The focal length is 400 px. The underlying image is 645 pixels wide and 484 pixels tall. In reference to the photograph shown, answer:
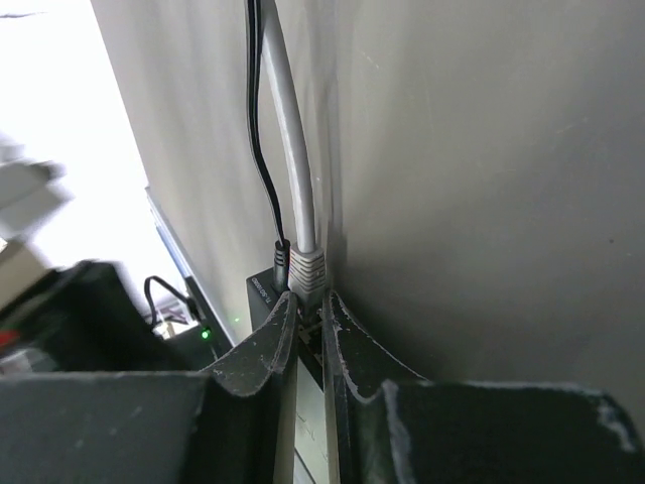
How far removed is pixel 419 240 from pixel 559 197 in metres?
0.04

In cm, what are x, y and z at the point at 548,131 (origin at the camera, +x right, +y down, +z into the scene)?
(3.6, -1.8, 6.2)

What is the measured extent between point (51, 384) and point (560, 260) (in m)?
0.07

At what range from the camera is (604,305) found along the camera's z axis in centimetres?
6.5

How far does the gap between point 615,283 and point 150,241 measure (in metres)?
0.77

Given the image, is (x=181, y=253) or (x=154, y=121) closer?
(x=154, y=121)

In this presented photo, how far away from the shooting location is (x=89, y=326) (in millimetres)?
196

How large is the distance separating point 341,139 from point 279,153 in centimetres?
4.7

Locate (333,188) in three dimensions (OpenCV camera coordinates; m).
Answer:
(0.003, -0.018, 0.126)

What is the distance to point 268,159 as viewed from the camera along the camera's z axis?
6.47 inches

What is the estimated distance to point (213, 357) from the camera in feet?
1.53

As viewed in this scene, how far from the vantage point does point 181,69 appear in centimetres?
22.1

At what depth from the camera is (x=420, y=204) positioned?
94mm

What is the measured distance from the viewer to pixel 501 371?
92 mm

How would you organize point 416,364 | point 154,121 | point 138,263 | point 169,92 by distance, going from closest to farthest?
point 416,364, point 169,92, point 154,121, point 138,263

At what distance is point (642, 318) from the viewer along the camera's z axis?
60 millimetres

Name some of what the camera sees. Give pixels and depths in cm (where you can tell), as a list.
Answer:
- grey cable [292,151]
- grey plug [308,272]: 13.3 cm
- thin black power lead [264,171]: 14.5 cm

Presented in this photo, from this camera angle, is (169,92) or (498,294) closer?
(498,294)
